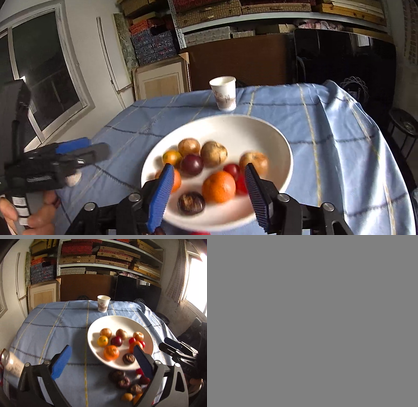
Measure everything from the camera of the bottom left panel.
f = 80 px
Judging from the image, how far is the tan passion fruit seen at (121, 334) from the wrinkled dark passion fruit seen at (128, 358), in centimetres? Round it. Format: JSON
Answer: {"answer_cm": 9}
Judging from the image, how far is the big orange seen at (111, 352) from the brownish fruit seen at (105, 332), in centimetres? Round it. Format: JSON
Answer: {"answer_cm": 8}
Judging from the image, how far is the white plate seen at (116, 321) from the dark red plum seen at (116, 341), in centimetres? Round it. Format: JSON
Answer: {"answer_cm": 14}
Judging from the image, how far is the small yellow-orange citrus seen at (102, 341) from the paper cup seen at (103, 305), in centimetres? Round it. Format: JSON
Answer: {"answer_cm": 23}
Judging from the image, how far is the bench seen at (54, 332) from the point at (115, 305), in centimetres? Round it. Format: JSON
Answer: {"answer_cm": 40}
Judging from the image, how far is the point at (75, 289) from the point at (111, 267), in centimetres? Round it. Format: JSON
Answer: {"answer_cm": 65}
What distance separates the tan passion fruit seen at (121, 334) from the camera, in centimetres? Round it. Format: JSON
Answer: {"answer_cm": 27}
How far is the brownish fruit seen at (105, 332) from me, looking through this camera, in centimetres? Round it. Format: JSON
Answer: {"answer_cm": 27}
